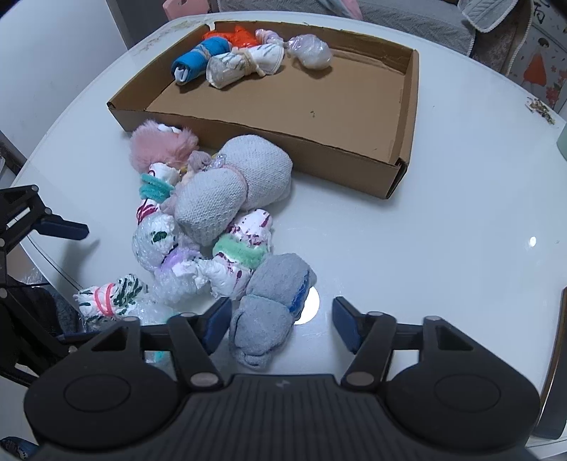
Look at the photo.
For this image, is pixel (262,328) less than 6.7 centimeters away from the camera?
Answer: No.
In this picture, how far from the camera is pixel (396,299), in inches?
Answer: 6.9 inches.
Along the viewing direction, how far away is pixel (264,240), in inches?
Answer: 7.1 inches.
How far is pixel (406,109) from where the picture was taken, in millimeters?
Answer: 197 millimeters.
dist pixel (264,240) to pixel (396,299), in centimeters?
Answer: 10.5 centimeters.
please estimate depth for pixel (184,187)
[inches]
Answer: 6.5 inches.
